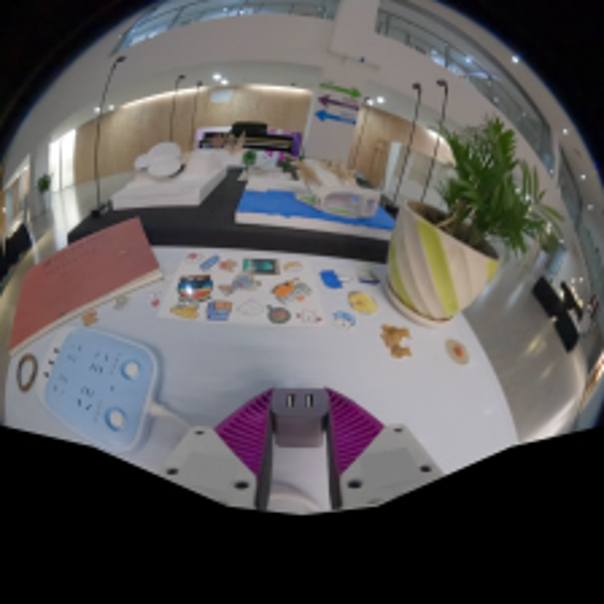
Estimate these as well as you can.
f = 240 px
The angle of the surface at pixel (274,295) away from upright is 89 degrees.
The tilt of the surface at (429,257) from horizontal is 83 degrees.
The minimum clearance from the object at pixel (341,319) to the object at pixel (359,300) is 0.8 in.
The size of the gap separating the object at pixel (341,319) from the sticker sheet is 0.3 in.
